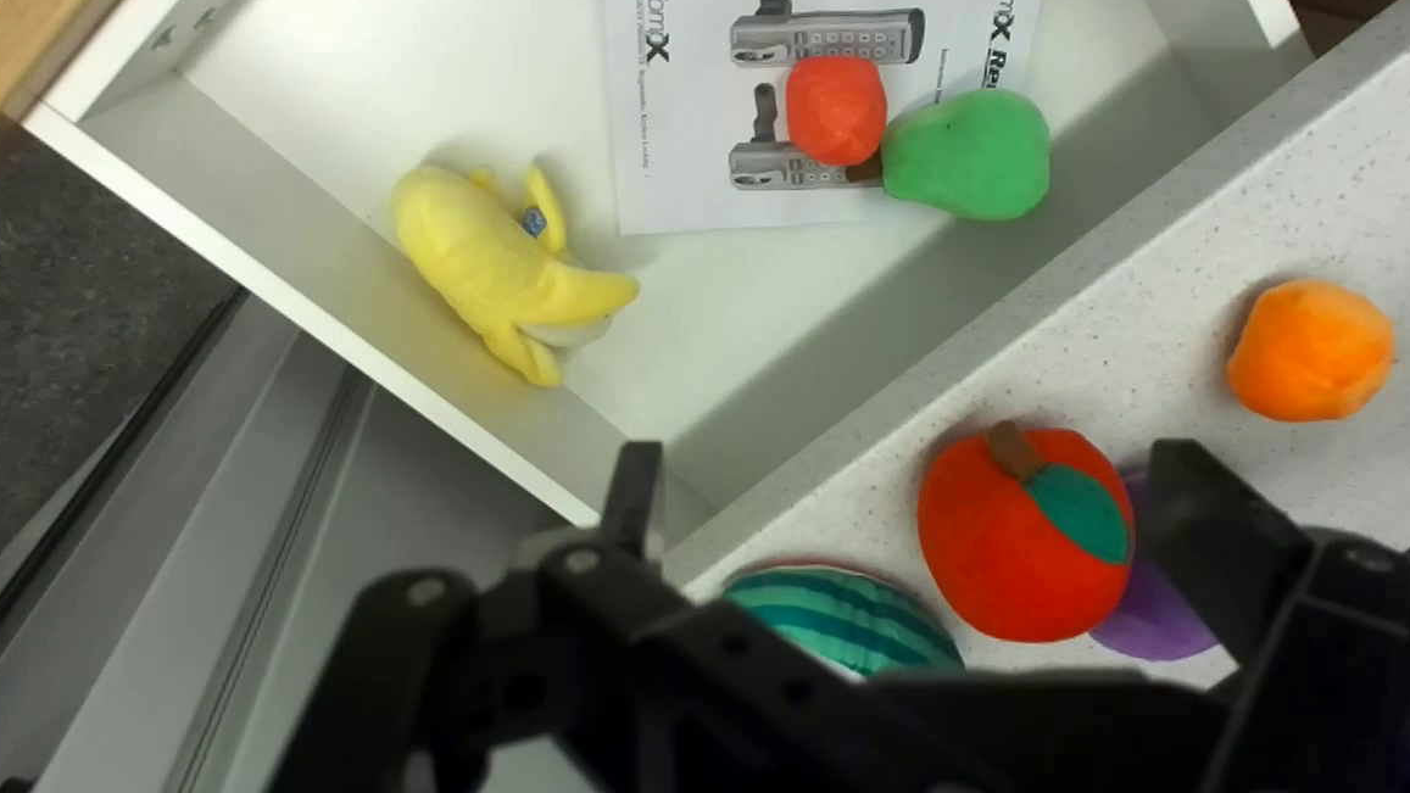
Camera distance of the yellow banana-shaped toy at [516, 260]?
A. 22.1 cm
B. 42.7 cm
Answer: B. 42.7 cm
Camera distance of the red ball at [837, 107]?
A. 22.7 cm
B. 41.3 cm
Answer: B. 41.3 cm
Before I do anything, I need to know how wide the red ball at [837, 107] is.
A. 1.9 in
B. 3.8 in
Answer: A. 1.9 in
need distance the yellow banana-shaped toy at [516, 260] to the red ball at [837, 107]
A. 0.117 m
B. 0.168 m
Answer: B. 0.168 m
